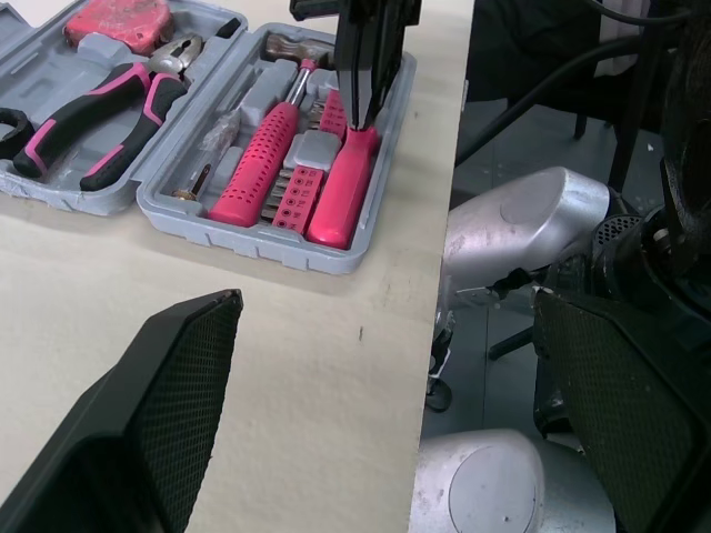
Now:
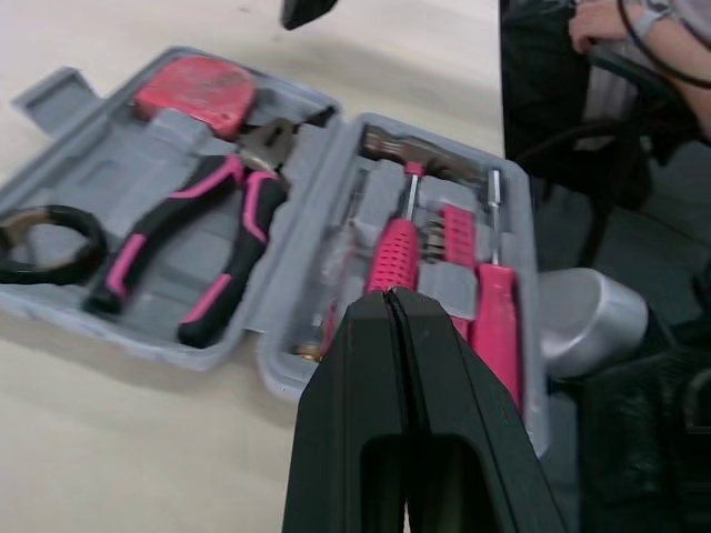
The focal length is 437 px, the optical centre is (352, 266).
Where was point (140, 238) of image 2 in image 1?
[53, 122]
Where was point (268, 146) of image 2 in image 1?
[174, 55]
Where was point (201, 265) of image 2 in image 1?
[109, 145]
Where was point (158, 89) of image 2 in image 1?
[84, 18]
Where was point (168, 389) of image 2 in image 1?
[79, 229]
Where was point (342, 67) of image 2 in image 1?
out of view
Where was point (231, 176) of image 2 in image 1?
[137, 78]
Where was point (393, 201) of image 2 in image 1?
[280, 89]
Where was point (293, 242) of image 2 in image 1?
[181, 122]
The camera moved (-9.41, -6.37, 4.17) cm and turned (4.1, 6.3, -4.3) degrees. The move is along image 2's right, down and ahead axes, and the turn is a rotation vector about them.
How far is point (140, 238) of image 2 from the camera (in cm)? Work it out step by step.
Same point in image 1: (53, 122)
Lens distortion: small
Corrected for the turn = (53, 122) rotated by (-4.1, -6.3, 4.3) degrees = (-3, 120)
Disparity in x = -3 − 140 = -143 px
Pixels from centre = -3 − 352 = -355 px
Depth = (focal length × move right − pixels from centre × move ahead) ÷ disparity = (437 × (-9.41) − (-355) × 4.17) ÷ (-143) = (-4112.17 − (-1480.35)) ÷ (-143) = -2631.82 ÷ (-143) = 18.4 cm
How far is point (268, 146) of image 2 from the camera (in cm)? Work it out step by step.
Same point in image 1: (174, 55)
Lens distortion: small
Corrected for the turn = (174, 55) rotated by (-4.1, -6.3, 4.3) degrees = (138, 68)
Disparity in x = 138 − 268 = -130 px
Pixels from centre = 138 − 352 = -214 px
Depth = (focal length × move right − pixels from centre × move ahead) ÷ disparity = (437 × (-9.41) − (-214) × 4.17) ÷ (-130) = (-4112.17 − (-892.38)) ÷ (-130) = -3219.79 ÷ (-130) = 24.8 cm
